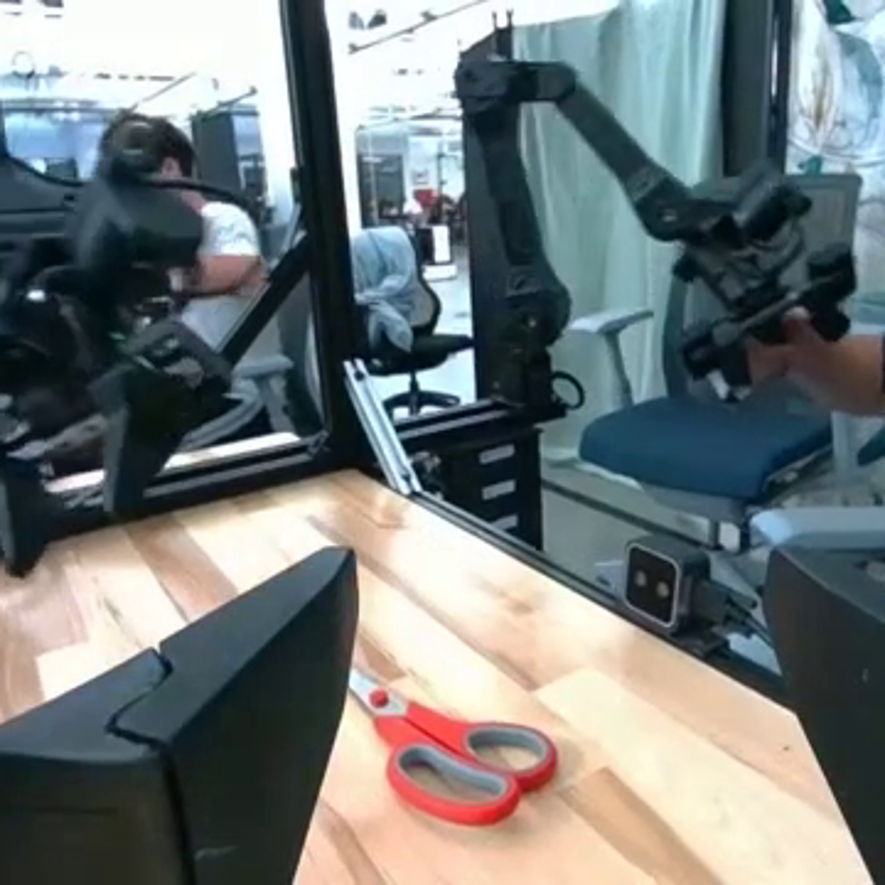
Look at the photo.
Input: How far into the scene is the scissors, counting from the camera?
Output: 389 millimeters
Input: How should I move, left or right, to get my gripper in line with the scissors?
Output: left
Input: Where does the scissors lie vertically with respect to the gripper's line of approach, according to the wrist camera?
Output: 212 millimeters down
